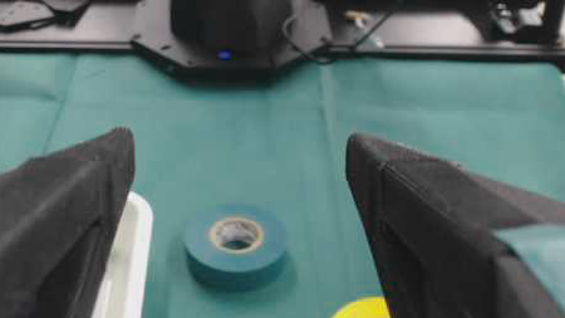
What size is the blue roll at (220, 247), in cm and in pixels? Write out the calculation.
True span ≈ 6.7 cm
Opposite edges: (186, 247), (285, 247)
Apparent span = 285 - 186 = 99 px
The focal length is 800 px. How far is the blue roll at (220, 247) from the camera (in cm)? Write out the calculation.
Distance = focal length · true span / apparent span = 800 · 6.7 / 99 = 54.1 cm
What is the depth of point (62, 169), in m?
0.128
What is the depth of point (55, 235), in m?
0.111
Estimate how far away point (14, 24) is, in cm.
88.1
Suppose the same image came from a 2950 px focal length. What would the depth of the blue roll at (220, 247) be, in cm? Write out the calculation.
Distance = focal length · true span / apparent span = 2950 · 6.7 / 99 = 199.6 cm
